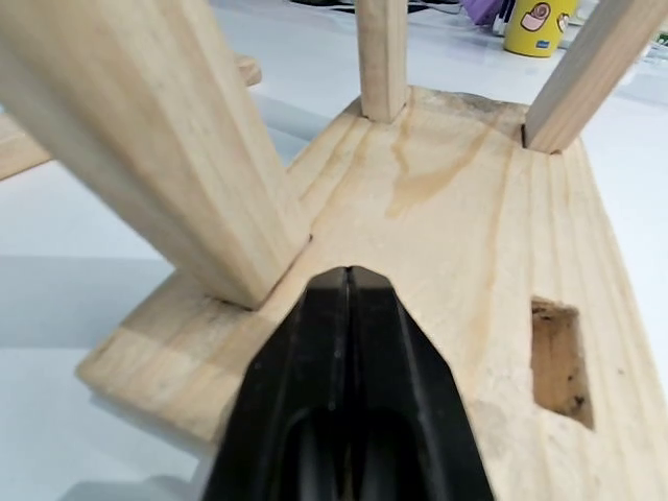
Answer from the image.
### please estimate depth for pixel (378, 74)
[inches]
6.3 in

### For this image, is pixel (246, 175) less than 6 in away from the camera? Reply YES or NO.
YES

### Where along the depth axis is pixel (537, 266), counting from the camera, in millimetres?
109 mm

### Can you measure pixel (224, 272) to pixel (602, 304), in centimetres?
11.5 cm

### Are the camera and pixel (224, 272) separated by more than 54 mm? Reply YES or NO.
YES

